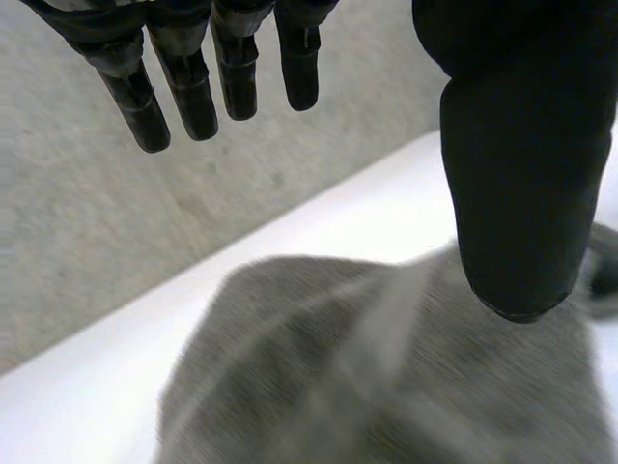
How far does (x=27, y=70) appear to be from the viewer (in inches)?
22.33

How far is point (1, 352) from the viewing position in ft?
1.948

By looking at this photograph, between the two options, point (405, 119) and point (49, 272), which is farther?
point (405, 119)

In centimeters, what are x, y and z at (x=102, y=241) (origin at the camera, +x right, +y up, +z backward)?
(-35.4, -1.0, -64.4)

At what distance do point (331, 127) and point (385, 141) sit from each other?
15.4 cm

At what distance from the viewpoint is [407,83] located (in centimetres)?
92.0

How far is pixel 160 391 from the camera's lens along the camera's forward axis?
15.31 inches

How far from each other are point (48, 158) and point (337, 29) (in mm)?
610

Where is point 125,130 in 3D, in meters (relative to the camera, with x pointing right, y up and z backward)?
(-0.314, 0.179, -0.640)

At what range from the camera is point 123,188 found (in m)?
0.650

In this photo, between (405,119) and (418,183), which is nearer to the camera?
(418,183)

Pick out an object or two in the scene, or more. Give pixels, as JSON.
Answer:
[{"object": "cloth", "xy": [386, 378]}]

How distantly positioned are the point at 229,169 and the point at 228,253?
0.164 metres

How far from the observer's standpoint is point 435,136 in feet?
3.009

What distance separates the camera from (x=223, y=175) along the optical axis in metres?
0.731

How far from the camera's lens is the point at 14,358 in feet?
1.978

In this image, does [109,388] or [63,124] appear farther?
[63,124]

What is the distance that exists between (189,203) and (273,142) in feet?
0.686
